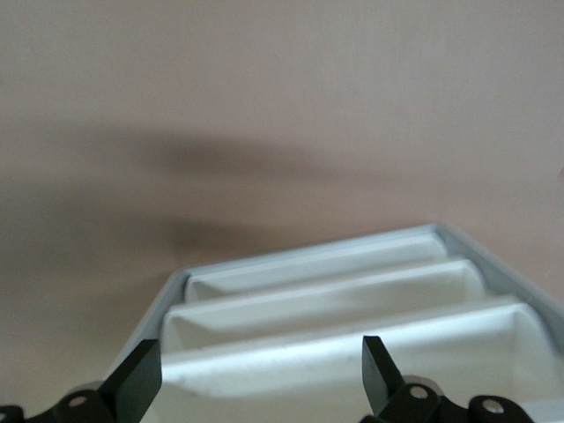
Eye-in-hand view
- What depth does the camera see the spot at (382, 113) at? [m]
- Approximately 0.312 metres.
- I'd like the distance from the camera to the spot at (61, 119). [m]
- It's about 0.310 metres away.
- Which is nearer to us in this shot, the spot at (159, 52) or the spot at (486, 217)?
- I'd say the spot at (159, 52).
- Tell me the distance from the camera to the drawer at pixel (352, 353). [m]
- The camera is 0.214 metres from the drawer at pixel (352, 353).
